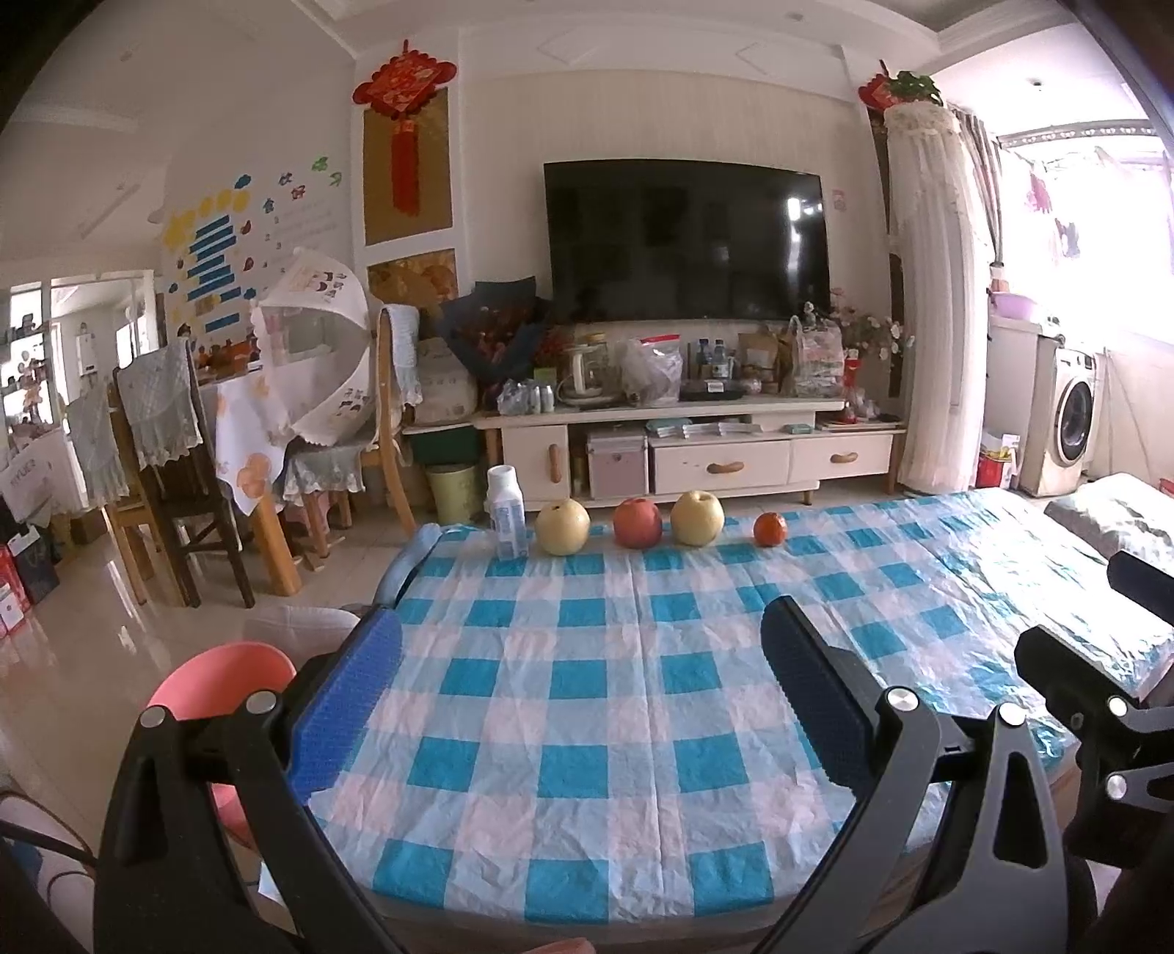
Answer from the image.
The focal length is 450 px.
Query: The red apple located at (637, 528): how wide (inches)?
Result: Just about 2.8 inches.
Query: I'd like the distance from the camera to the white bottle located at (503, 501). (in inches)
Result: Estimated at 24.4 inches.
